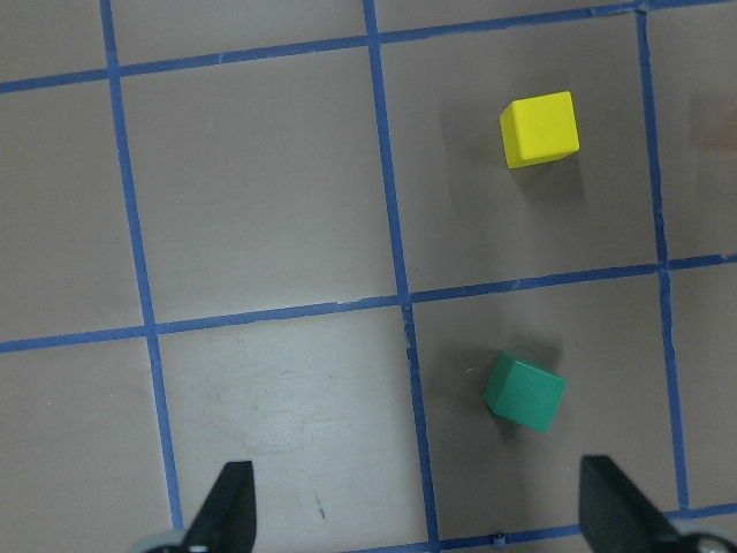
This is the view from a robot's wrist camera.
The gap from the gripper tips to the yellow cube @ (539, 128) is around 35.9 cm.
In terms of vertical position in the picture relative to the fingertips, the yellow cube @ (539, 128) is further up.
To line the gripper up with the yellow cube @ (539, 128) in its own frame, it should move 12.4 cm to the right and 14.9 cm up.
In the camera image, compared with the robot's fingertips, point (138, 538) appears lower.
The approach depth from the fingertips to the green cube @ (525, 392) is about 28.6 cm.
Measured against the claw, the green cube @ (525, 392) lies right.
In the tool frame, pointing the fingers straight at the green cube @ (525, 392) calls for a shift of 11.5 cm to the right and 7.1 cm down.
